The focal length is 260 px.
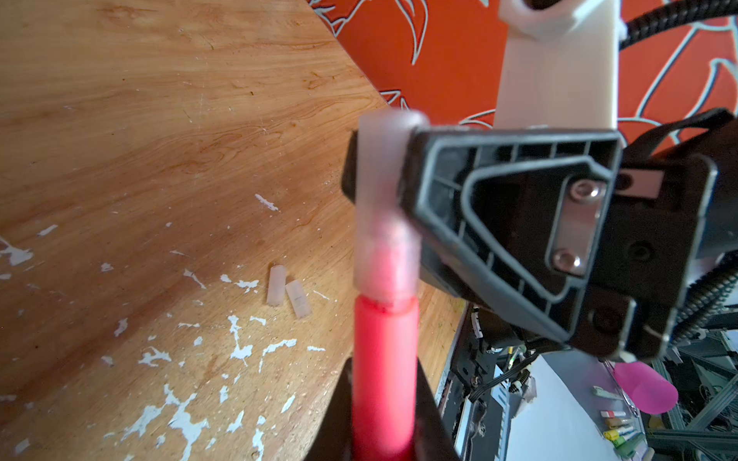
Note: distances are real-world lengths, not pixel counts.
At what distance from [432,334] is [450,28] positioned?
0.535 m

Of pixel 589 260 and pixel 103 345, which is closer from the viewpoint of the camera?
pixel 589 260

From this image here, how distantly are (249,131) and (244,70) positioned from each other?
0.104 metres

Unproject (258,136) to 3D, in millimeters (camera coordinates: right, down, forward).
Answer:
(-140, -113, 332)

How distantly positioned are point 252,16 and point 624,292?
0.557 metres

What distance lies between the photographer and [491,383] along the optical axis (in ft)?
1.173

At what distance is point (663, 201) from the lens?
82 mm

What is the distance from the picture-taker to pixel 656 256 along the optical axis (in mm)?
81

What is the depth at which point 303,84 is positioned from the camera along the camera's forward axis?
1.396ft

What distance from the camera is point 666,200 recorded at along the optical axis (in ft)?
0.269

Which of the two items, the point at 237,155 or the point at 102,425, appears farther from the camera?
the point at 237,155

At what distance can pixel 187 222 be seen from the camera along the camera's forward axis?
0.810ft

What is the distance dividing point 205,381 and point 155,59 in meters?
0.323

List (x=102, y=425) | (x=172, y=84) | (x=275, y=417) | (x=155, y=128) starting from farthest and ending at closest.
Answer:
1. (x=172, y=84)
2. (x=155, y=128)
3. (x=275, y=417)
4. (x=102, y=425)

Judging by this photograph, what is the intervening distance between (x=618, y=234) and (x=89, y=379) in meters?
0.297

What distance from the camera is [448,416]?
321mm

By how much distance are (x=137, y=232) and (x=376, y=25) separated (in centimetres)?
59.2

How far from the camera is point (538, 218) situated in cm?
8.3

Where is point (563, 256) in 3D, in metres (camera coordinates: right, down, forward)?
(0.061, 0.007, 0.080)

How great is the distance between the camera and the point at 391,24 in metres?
0.554

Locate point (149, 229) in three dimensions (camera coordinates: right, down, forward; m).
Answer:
(-0.187, -0.001, 0.228)

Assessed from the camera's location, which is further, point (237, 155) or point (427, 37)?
point (427, 37)

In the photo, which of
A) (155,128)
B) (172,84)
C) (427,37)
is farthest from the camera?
(427,37)
